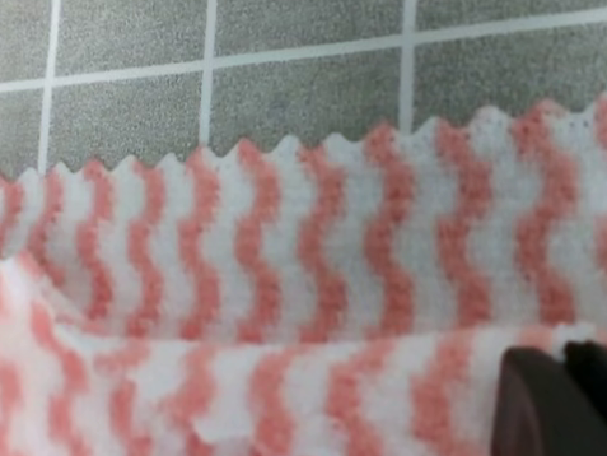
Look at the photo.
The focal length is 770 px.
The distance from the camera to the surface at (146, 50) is 7.7in.
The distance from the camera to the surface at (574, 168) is 5.9in.
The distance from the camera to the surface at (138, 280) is 6.9in.
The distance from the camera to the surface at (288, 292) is 6.4in.
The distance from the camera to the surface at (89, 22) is 8.1in.
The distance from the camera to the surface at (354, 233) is 6.5in.
